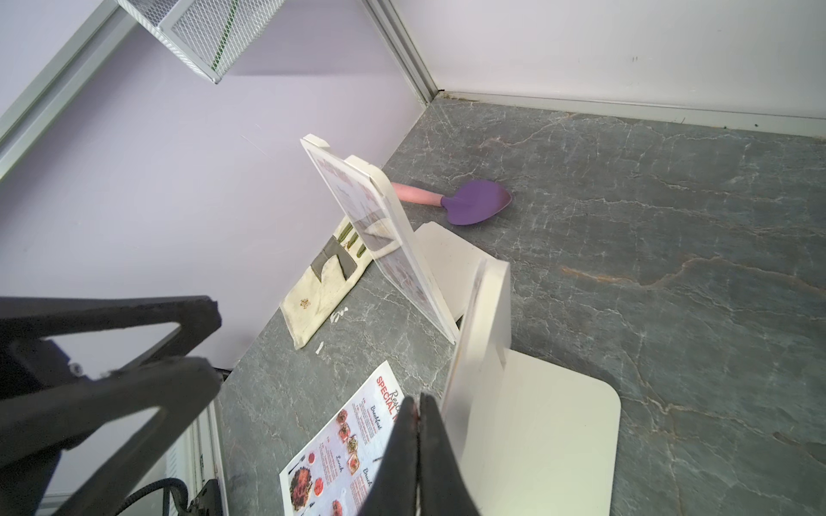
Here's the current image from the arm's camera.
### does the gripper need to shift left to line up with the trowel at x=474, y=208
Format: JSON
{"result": false}

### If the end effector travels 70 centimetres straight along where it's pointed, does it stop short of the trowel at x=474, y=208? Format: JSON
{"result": false}

